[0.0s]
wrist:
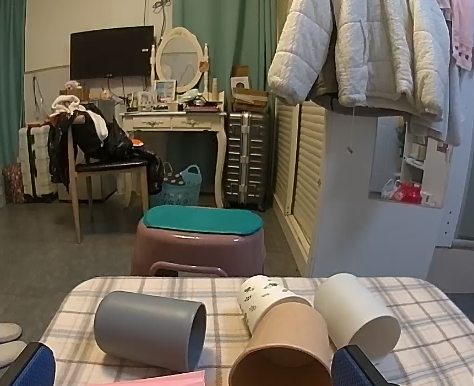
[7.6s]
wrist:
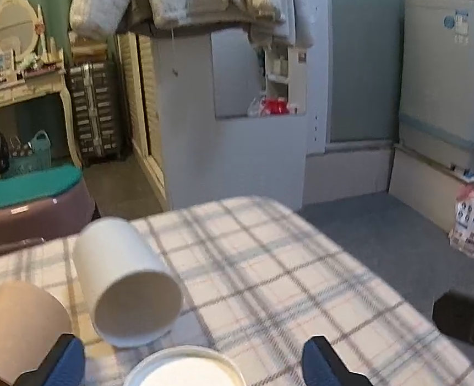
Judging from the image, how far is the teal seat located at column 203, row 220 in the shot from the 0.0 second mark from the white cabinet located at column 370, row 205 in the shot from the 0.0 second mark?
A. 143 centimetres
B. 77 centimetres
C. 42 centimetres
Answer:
B
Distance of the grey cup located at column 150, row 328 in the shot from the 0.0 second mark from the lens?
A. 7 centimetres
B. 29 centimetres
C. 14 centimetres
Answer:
B
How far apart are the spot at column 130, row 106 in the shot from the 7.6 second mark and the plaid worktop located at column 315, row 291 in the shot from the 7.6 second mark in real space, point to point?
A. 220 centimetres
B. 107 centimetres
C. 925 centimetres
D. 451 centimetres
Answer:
A
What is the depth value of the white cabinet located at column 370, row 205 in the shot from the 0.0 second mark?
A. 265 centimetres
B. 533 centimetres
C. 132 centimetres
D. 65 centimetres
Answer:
C
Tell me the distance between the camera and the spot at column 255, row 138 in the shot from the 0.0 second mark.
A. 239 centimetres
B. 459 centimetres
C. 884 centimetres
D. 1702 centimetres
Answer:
A
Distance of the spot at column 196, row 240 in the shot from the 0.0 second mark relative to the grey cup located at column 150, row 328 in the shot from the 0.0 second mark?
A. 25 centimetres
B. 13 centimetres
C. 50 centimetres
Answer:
C
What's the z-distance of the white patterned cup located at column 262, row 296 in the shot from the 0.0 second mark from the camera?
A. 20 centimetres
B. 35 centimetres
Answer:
B
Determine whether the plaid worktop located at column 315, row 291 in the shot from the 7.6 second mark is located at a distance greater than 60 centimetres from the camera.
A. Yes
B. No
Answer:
B
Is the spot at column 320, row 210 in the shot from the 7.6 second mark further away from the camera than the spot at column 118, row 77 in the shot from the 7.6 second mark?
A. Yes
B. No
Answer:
B
